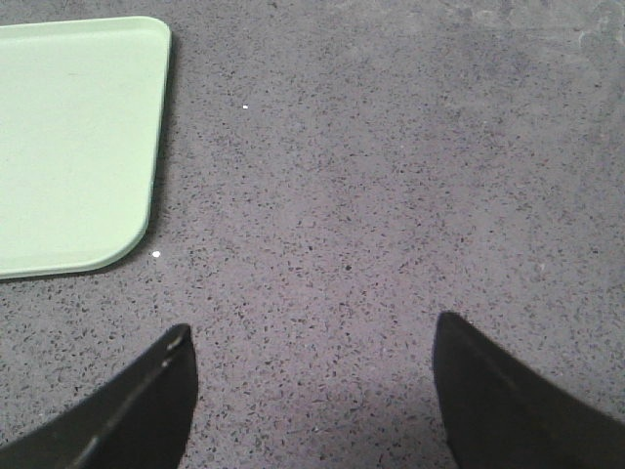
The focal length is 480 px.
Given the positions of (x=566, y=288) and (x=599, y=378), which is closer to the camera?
(x=599, y=378)

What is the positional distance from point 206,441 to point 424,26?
38.3cm

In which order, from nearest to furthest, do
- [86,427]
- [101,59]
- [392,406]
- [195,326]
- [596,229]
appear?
[86,427], [392,406], [195,326], [596,229], [101,59]

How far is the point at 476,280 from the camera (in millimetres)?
281

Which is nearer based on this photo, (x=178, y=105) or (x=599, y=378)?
(x=599, y=378)

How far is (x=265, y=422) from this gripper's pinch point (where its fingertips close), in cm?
13.9

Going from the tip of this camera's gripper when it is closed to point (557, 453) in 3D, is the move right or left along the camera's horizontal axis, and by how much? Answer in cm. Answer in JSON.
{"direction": "right", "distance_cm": 2.8}

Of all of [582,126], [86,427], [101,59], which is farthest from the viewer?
[101,59]

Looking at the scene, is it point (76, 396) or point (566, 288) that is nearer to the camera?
point (76, 396)

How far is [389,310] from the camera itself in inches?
10.67

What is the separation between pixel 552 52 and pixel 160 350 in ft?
1.405

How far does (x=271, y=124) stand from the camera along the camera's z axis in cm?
36.6

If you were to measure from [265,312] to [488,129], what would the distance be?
21.5 cm

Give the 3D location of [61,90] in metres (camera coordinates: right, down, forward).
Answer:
(-0.200, -0.107, 0.391)

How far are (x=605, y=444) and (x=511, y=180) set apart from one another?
0.287 m

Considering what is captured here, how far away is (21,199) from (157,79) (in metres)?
0.143

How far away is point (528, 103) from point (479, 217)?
4.94 inches

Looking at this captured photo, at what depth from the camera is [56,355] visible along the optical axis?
26.0cm

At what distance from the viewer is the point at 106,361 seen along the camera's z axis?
0.844ft

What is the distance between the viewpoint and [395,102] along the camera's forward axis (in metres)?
0.379

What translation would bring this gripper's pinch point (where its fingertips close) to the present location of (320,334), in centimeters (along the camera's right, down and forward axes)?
(0.3, 2.9, 14.7)

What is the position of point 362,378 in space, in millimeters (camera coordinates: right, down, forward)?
(27, 80, 248)

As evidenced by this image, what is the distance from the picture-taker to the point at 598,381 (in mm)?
245

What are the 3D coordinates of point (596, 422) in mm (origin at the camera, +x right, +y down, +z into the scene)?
(41, 28, 69)

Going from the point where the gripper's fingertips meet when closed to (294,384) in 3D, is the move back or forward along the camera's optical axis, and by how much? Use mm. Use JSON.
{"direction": "forward", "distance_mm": 131}

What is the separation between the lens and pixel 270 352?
0.845ft

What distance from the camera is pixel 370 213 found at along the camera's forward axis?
0.312 metres
